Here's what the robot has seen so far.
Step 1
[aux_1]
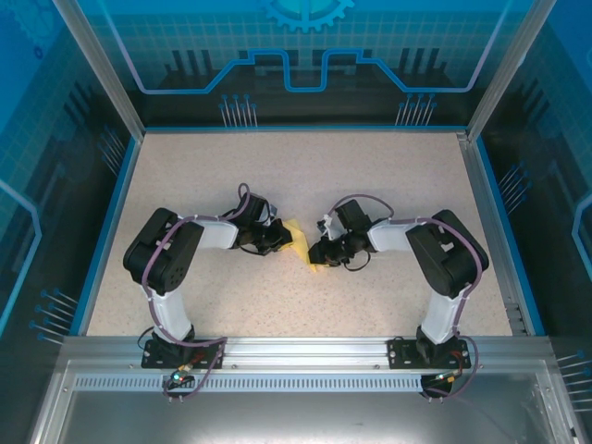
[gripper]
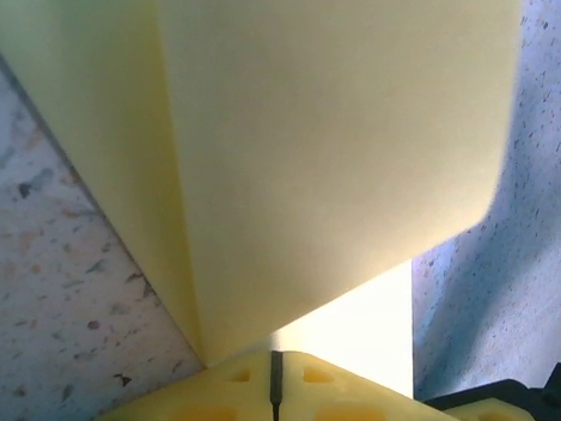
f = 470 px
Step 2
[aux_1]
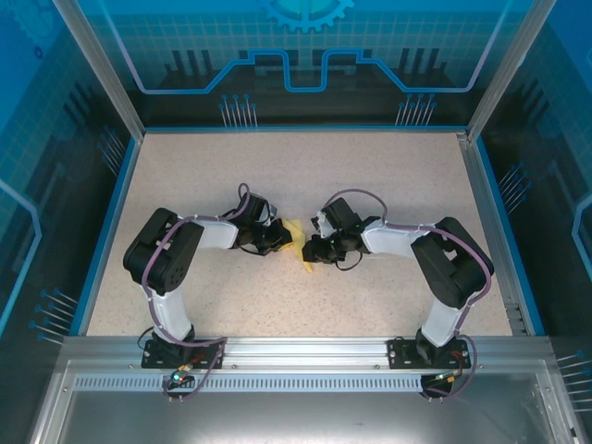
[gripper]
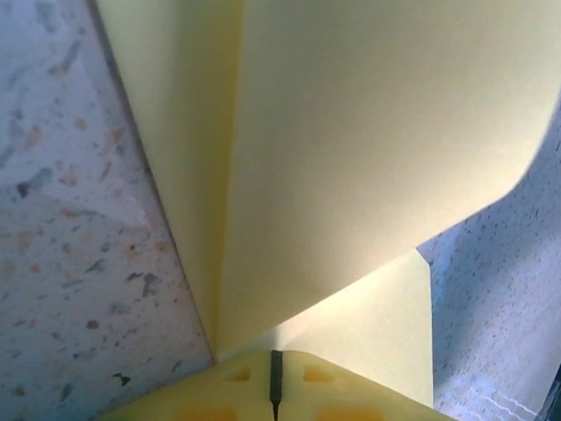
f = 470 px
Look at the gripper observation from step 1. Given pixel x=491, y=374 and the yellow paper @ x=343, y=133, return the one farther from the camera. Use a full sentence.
Of pixel x=491, y=374 and the yellow paper @ x=343, y=133, the camera is farther from pixel x=491, y=374.
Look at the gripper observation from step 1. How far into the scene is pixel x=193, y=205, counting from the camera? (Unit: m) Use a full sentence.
Pixel x=193, y=205 lies at roughly 0.066 meters from the camera.
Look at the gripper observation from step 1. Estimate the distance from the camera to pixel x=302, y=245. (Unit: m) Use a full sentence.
Seen from the camera, pixel x=302, y=245 lies at a depth of 0.085 meters.
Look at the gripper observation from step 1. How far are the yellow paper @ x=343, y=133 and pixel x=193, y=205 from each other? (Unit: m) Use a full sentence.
The distance from the yellow paper @ x=343, y=133 to pixel x=193, y=205 is 0.031 meters.
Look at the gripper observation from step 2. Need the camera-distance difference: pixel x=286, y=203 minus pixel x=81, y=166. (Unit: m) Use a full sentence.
From the viewpoint, pixel x=286, y=203 is farther than pixel x=81, y=166 by approximately 0.024 meters.
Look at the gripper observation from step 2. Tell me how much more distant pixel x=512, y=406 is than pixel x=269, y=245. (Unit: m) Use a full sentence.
The depth of pixel x=512, y=406 minus the depth of pixel x=269, y=245 comes out to 0.305 meters.
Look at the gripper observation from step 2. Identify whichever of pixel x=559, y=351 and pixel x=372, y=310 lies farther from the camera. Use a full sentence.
Between pixel x=559, y=351 and pixel x=372, y=310, the one lying at greater depth is pixel x=559, y=351.
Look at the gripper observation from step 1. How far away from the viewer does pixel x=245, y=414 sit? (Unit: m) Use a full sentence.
Pixel x=245, y=414 lies at roughly 0.067 meters from the camera.
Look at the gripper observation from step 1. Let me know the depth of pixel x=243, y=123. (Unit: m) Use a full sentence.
Pixel x=243, y=123 sits 0.066 meters from the camera.
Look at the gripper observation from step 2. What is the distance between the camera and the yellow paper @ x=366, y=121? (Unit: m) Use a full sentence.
The yellow paper @ x=366, y=121 is at a depth of 0.081 meters.
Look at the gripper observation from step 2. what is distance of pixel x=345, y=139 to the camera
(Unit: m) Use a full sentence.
The range from the camera to pixel x=345, y=139 is 0.080 meters.
